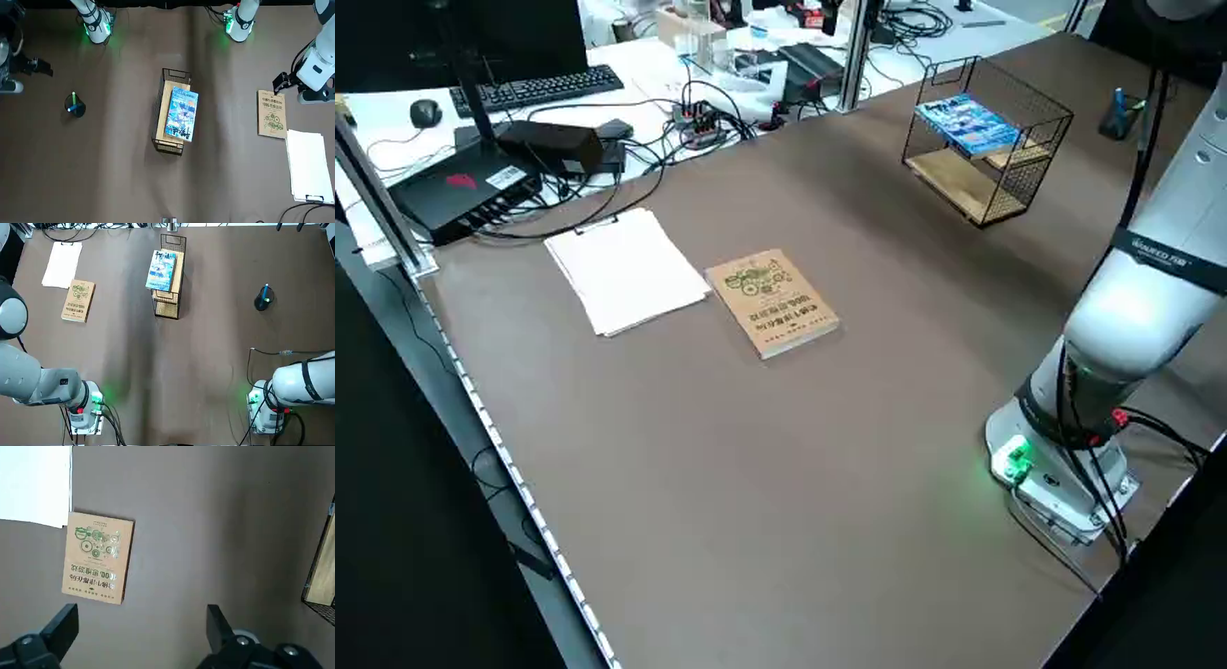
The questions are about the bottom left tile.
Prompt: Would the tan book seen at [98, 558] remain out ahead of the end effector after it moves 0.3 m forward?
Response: yep

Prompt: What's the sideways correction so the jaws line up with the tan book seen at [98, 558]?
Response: 0.150 m left

